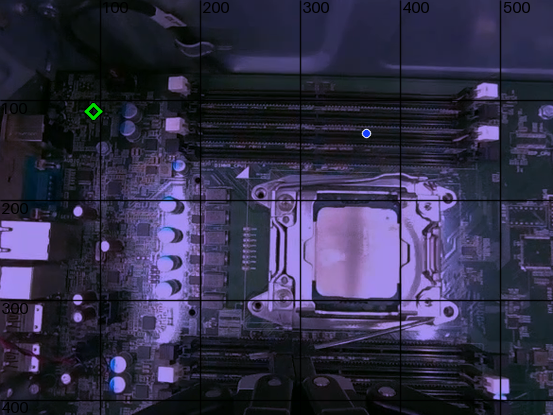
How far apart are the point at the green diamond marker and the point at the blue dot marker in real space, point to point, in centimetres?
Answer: Estimated: 14.4 cm.
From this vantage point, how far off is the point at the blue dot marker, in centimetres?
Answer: The depth is 19.2 cm.
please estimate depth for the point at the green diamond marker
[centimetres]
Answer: 19.6 cm.
